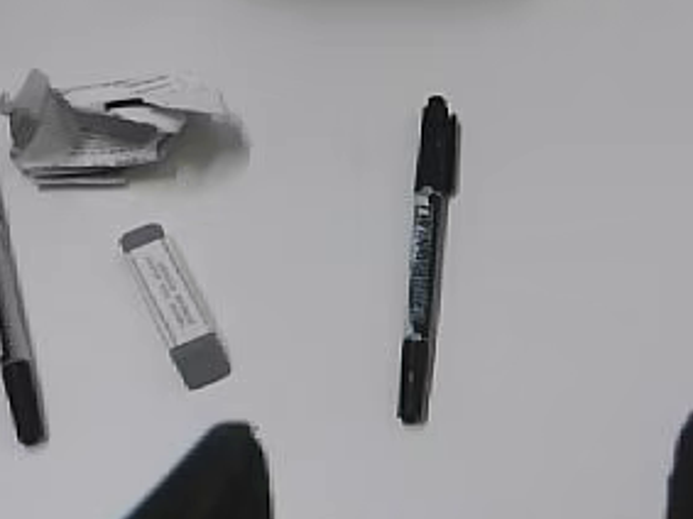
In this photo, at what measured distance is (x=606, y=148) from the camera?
44.3cm

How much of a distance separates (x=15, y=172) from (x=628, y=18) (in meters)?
0.246

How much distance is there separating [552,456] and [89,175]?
20.4 centimetres

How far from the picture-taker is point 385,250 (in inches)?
16.63

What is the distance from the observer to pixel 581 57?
47.3cm

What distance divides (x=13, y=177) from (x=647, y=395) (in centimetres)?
24.4

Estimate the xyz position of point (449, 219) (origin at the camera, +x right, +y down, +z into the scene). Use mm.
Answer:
(37, -15, 429)

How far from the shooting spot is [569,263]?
1.350ft

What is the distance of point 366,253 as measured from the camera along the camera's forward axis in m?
0.422

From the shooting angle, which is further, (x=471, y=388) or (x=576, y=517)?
(x=471, y=388)

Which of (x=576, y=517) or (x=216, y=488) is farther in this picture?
(x=576, y=517)

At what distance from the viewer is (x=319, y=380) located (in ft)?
1.287

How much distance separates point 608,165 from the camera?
43.8 centimetres

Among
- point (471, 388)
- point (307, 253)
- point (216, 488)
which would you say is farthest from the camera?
point (307, 253)

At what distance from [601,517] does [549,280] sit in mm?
90

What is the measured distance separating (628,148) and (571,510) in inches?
5.94

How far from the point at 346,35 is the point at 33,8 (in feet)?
0.431

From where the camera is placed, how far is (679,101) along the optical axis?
454mm

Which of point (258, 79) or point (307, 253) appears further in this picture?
point (258, 79)

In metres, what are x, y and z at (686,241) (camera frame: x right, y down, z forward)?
(0.119, -0.006, 0.412)

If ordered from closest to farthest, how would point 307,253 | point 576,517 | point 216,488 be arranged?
point 216,488 < point 576,517 < point 307,253

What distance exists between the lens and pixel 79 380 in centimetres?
40.2

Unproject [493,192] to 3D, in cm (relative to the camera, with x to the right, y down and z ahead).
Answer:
(5.3, -2.5, 43.4)
